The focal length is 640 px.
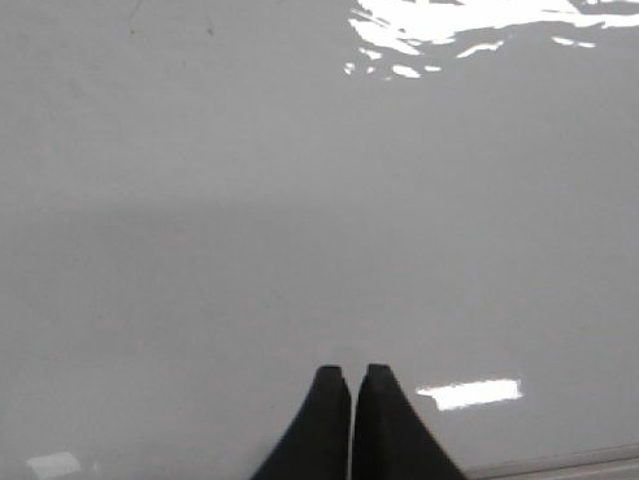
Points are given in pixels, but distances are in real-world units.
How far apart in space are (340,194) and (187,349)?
0.052m

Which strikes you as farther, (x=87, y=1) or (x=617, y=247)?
(x=87, y=1)

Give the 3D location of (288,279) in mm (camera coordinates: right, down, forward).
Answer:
(-7, 9, 154)

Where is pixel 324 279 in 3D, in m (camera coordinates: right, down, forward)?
(0.001, 0.009, 0.153)

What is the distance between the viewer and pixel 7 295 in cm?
16.2

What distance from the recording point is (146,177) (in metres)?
0.161

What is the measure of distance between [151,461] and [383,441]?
8.6 cm

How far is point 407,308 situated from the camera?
150 millimetres

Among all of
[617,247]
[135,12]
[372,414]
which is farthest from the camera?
[135,12]

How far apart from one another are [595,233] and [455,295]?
0.117 feet

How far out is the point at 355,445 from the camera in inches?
3.94

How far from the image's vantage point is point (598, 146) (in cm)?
14.9

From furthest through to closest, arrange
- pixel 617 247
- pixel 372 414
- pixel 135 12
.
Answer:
pixel 135 12 → pixel 617 247 → pixel 372 414

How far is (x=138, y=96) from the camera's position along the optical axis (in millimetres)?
164

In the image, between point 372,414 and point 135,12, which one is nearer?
point 372,414

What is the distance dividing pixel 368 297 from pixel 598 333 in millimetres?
53

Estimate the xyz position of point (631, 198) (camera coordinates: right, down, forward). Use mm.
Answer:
(73, -10, 147)

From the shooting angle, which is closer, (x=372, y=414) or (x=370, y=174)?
(x=372, y=414)

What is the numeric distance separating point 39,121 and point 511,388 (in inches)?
5.21

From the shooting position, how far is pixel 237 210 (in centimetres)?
15.8

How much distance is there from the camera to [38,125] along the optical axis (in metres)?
0.166

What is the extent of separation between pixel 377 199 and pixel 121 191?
6.3 cm

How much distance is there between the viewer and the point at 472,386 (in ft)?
0.482
